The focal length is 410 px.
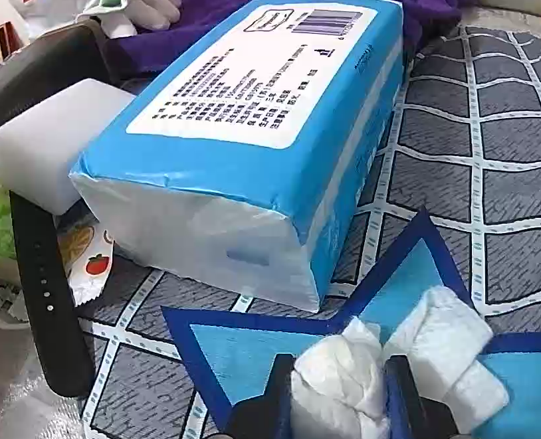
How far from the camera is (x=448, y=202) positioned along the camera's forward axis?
16.2cm

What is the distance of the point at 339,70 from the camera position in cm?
14.0

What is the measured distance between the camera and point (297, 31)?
0.549 ft

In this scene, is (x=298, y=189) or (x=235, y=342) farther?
(x=235, y=342)

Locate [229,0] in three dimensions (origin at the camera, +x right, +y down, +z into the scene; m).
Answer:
(-0.052, -0.235, 0.396)

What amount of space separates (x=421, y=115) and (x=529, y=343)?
137 millimetres

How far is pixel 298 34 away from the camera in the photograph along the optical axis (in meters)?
0.165

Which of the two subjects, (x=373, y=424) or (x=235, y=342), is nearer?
(x=373, y=424)

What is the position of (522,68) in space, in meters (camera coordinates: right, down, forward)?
(0.160, -0.106, 0.221)

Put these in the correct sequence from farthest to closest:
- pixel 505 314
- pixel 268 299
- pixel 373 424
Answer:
pixel 268 299
pixel 505 314
pixel 373 424

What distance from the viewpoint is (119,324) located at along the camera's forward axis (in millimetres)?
149

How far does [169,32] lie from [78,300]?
0.199 metres

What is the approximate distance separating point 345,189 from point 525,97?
139 millimetres

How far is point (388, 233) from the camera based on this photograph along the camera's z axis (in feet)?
0.514

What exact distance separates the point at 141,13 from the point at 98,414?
35.7 centimetres

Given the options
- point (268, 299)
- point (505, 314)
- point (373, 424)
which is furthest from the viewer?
point (268, 299)

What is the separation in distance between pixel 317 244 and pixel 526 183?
0.342 ft

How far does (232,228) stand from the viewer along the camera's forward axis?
0.118 meters

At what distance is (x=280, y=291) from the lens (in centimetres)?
13.7

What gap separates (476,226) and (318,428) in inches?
4.06

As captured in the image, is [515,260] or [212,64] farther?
[212,64]

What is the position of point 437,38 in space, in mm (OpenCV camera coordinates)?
(120, -142, 272)

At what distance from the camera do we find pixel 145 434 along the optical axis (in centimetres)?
12.0
